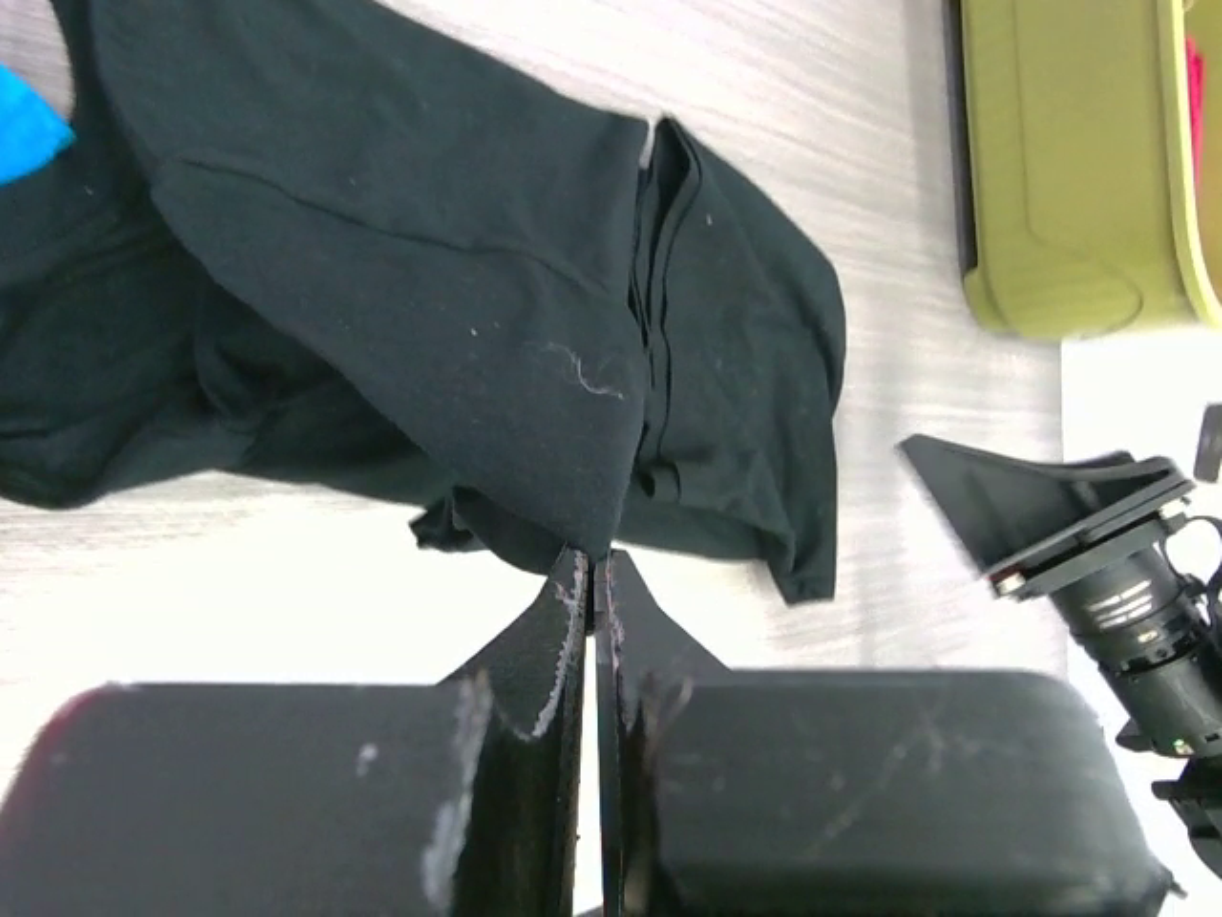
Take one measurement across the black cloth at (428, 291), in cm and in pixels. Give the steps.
True size ~ 21.6 cm
Edges: (402, 498), (461, 44)
Size in pixels = sqrt((461 - 402)**2 + (498 - 44)**2) = 458 px
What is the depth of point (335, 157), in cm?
30.4
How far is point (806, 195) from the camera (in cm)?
52.0
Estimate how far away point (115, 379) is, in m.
0.28
